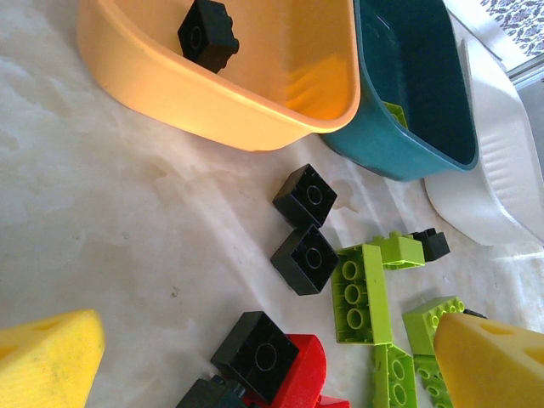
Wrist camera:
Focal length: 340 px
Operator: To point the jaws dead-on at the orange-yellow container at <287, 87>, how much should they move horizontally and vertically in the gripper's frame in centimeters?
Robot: right 1.4 cm and up 4.2 cm
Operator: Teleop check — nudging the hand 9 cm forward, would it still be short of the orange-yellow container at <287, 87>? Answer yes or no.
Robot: yes
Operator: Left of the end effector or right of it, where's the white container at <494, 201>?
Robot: right
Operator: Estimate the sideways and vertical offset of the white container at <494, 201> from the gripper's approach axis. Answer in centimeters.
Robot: right 20.4 cm and down 5.6 cm
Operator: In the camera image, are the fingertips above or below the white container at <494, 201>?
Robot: below
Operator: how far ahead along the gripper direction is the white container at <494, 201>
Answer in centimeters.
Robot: 20.4 cm
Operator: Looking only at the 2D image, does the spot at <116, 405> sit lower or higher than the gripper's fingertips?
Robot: lower
